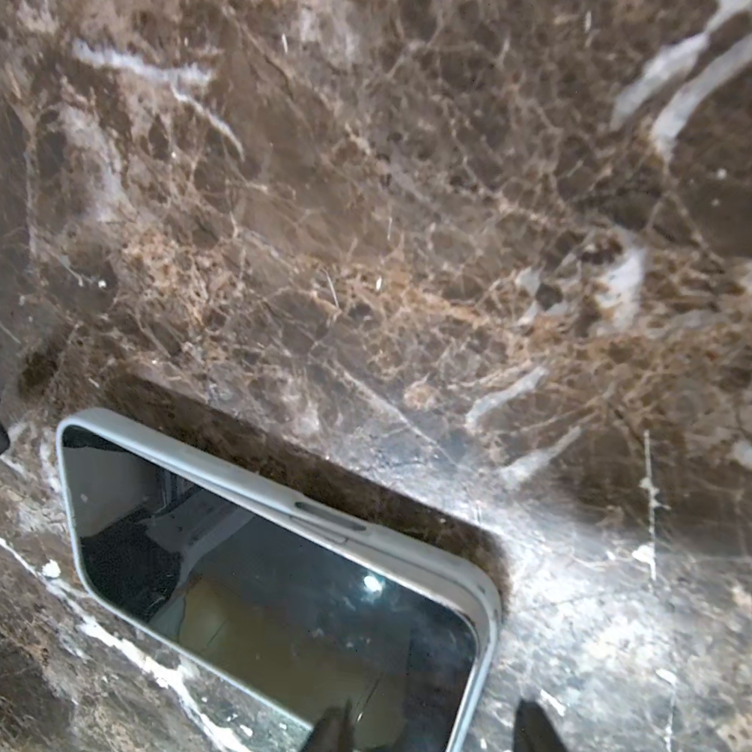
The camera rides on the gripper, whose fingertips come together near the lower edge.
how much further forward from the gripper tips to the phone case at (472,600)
3.4 cm.
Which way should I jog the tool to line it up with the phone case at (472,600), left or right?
Right, as far as I can tell.
